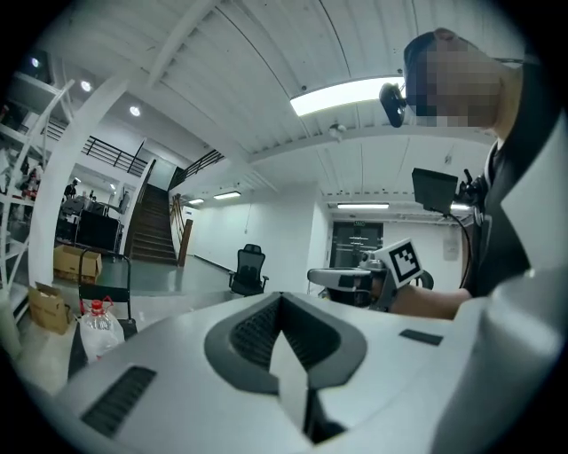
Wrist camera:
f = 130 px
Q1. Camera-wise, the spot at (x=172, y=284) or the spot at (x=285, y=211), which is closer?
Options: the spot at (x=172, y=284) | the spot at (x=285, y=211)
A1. the spot at (x=172, y=284)

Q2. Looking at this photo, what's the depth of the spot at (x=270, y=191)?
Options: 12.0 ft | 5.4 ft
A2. 12.0 ft

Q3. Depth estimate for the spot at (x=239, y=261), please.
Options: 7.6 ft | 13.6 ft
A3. 7.6 ft

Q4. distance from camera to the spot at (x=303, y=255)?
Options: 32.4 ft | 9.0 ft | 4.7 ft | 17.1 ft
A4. 9.0 ft

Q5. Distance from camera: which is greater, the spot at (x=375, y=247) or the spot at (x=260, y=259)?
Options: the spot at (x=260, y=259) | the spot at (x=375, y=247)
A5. the spot at (x=375, y=247)

